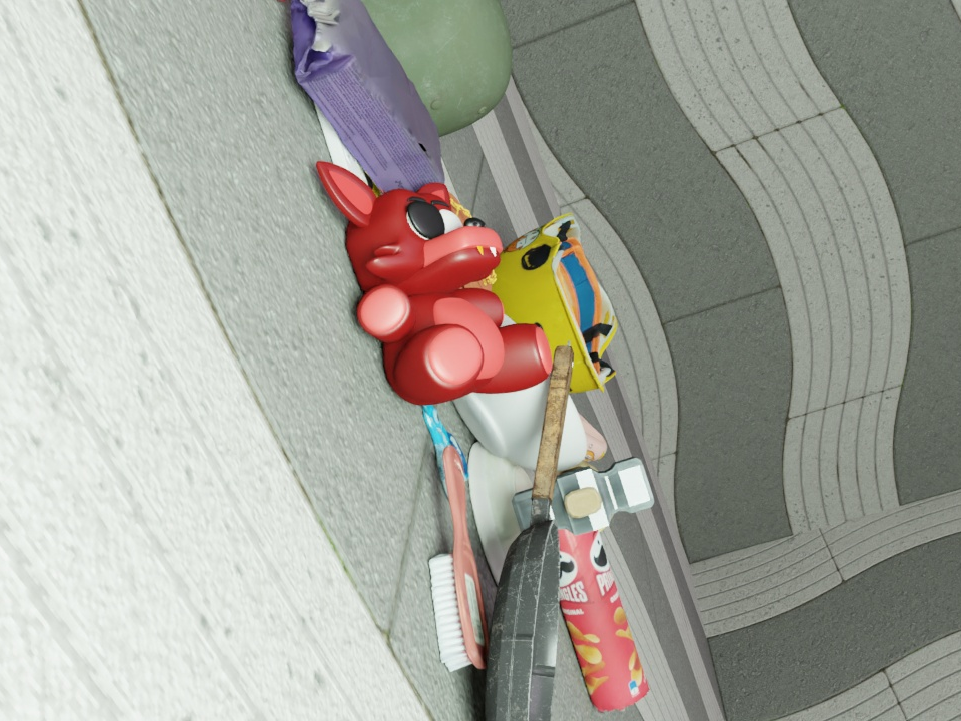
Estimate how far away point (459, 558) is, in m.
0.659
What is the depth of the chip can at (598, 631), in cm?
104.0
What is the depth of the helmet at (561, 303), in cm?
114.9
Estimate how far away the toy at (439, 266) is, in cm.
71.1
